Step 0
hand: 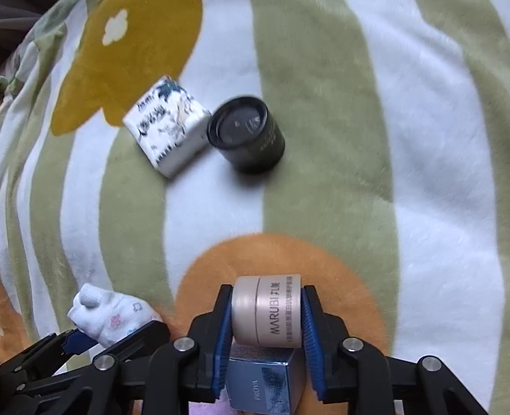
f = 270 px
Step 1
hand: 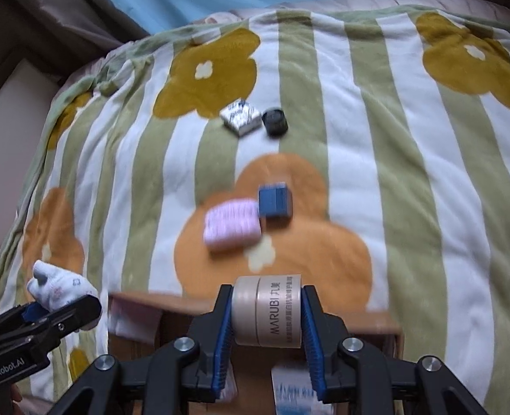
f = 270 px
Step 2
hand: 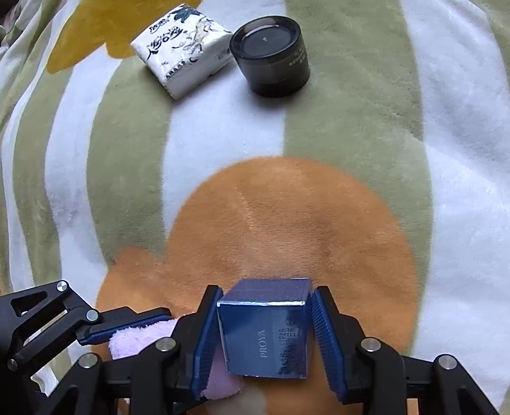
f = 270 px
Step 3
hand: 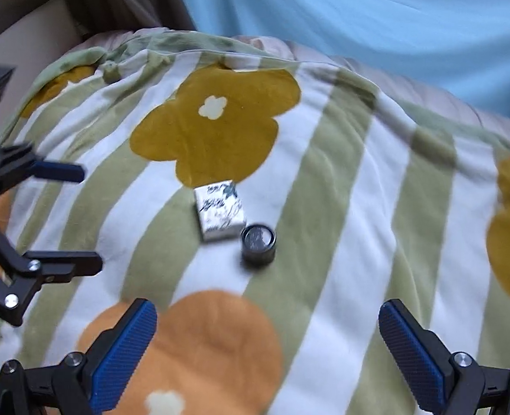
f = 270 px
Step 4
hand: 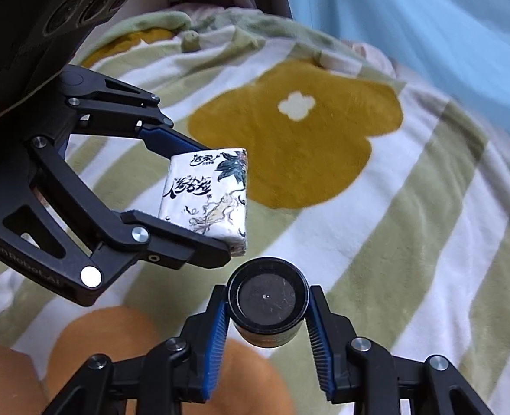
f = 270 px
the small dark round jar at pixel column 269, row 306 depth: 10.1 cm
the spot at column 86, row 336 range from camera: 20.5 cm
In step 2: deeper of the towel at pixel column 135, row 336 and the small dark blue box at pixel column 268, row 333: the towel
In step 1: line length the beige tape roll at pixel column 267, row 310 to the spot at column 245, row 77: 46.6 cm
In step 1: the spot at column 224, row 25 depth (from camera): 54.9 cm
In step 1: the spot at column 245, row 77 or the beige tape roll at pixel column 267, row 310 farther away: the spot at column 245, row 77
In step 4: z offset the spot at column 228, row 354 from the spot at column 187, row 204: 4.5 cm
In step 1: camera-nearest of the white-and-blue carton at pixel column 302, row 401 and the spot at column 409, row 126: the white-and-blue carton at pixel column 302, row 401
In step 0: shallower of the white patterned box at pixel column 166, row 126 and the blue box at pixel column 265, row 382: the blue box
